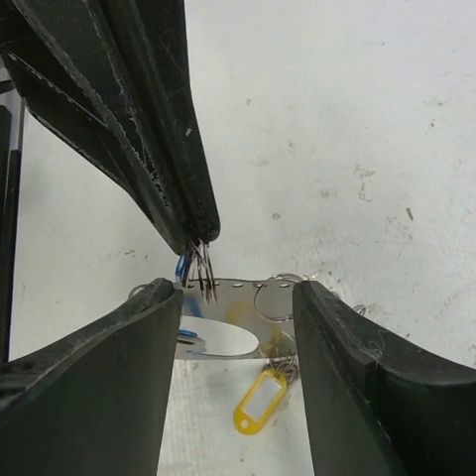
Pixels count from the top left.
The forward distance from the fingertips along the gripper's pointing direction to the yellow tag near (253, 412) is 0.018 m.
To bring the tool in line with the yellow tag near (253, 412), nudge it right.
